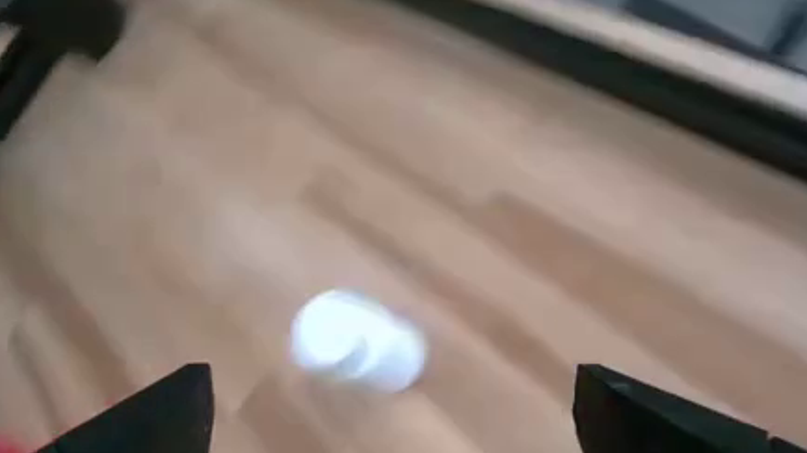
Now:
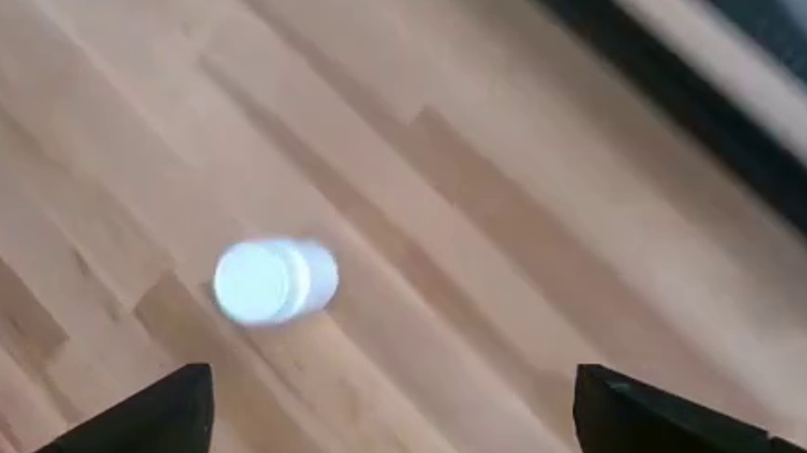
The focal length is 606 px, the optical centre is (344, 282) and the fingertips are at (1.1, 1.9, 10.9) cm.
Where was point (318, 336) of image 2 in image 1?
[408, 416]
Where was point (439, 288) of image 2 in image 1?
[530, 353]
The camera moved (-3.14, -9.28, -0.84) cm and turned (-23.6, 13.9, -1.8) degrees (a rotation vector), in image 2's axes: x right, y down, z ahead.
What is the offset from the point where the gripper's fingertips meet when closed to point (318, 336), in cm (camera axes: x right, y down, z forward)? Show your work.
Match in image 1: (408, 416)
Lens distortion: small
Corrected for the turn = (408, 416) rotated by (23.6, -13.9, 1.8) degrees = (258, 161)
Disparity in y = 161 − 336 = -175 px
Pixels from centre = 161 − 282 = -121 px
Depth = (focal length × move down − pixels from centre × move ahead) ÷ disparity = (606 × (-9.28) − (-121) × (-0.84)) ÷ (-175) = (-5623.68 − 101.64) ÷ (-175) = -5725.32 ÷ (-175) = 32.7 cm
Right of the camera = (x − centre x) × depth ÷ focal length = (318 − 344) × 32.7 ÷ 606 = -1.4 cm
Down from the camera = (y − centre y) × depth ÷ focal length = (336 − 282) × 32.7 ÷ 606 = 2.9 cm
From the fingertips = (right, down, depth) − fingertips = (-1.4, 2.9, 32.7) − (1.1, 1.9, 10.9) = (-2.5, 1.0, 21.8) cm
Would closing now pinch that exact spot? no
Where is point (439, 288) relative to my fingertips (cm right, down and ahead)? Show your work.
Match in image 1: (530, 353)
Lens distortion: small
Corrected for the turn = (530, 353) rotated by (23.6, -13.9, 1.8) degrees = (381, 102)
Disparity in y = 102 − 288 = -186 px
Pixels from centre = 102 − 282 = -180 px
Depth = (focal length × move down − pixels from centre × move ahead) ÷ disparity = (606 × (-9.28) − (-180) × (-0.84)) ÷ (-186) = (-5623.68 − 151.2) ÷ (-186) = -5774.88 ÷ (-186) = 31.0 cm
Right of the camera = (x − centre x) × depth ÷ focal length = (439 − 344) × 31.0 ÷ 606 = 4.9 cm
Down from the camera = (y − centre y) × depth ÷ focal length = (288 − 282) × 31.0 ÷ 606 = 0.3 cm
From the fingertips = (right, down, depth) − fingertips = (4.9, 0.3, 31.0) − (1.1, 1.9, 10.9) = (3.8, -1.6, 20.1) cm
Would closing now pinch that exact spot? no
